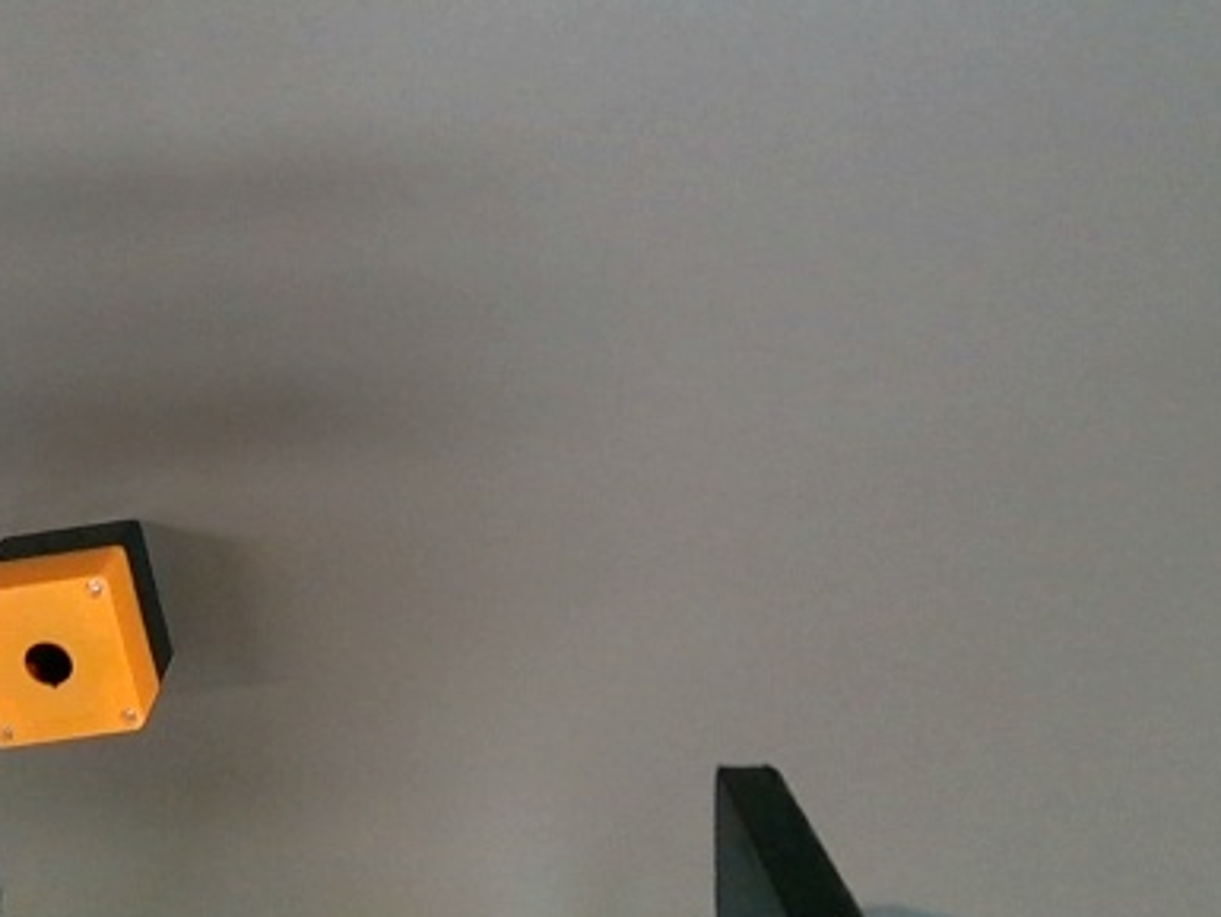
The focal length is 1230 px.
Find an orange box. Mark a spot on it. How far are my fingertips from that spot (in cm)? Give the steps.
Where the fingertips would meet: pixel (354, 791), depth: about 16.4 cm
Orange box: pixel (58, 617), depth: about 53.8 cm
Forward = object depth - fingertip depth = 53.8 - 16.4 = 37.4 cm
Right of the fingertips: about -15.5 cm
Down from the fingertips: about 6.0 cm
Distance = sqrt(forward^2 + right^2 + down^2) = sqrt(37.4^2 + (-15.5)^2 + 6.0^2) = 40.9 cm
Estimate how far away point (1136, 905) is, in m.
0.638
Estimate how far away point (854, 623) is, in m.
0.597
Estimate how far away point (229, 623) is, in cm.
60.5
